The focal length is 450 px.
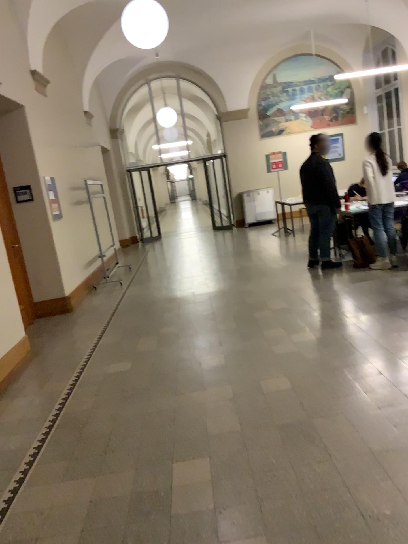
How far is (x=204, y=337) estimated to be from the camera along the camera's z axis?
168 inches

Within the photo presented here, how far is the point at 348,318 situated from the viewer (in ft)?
13.8

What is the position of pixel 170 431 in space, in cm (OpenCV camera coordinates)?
(-20, 99, 272)

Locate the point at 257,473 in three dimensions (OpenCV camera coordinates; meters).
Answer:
(0.26, 1.01, 2.21)

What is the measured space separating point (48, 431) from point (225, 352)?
1521mm

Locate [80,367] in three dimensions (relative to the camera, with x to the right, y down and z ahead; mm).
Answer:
(-1066, 885, 3949)

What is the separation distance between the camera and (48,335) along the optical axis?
4.93m

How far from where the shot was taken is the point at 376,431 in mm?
2404

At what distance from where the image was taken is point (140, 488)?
2232mm

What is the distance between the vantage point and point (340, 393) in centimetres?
286

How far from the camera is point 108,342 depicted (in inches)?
178

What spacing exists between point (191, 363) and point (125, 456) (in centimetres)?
125

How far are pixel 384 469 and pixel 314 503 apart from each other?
40 centimetres

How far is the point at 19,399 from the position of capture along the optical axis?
11.4 feet

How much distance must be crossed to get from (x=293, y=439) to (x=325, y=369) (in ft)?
2.92

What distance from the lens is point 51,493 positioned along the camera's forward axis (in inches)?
91.0

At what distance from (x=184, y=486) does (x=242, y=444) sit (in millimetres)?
426
